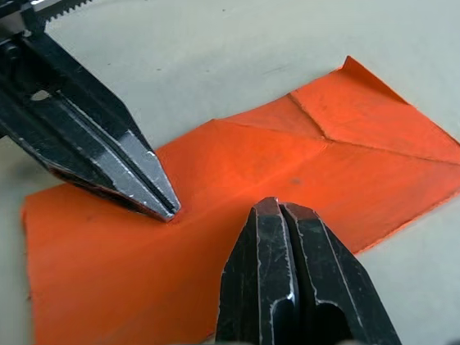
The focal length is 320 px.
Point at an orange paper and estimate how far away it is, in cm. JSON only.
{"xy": [125, 282], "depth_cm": 9.6}
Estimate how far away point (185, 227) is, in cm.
10.8
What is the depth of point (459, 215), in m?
0.099
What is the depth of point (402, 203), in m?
0.103
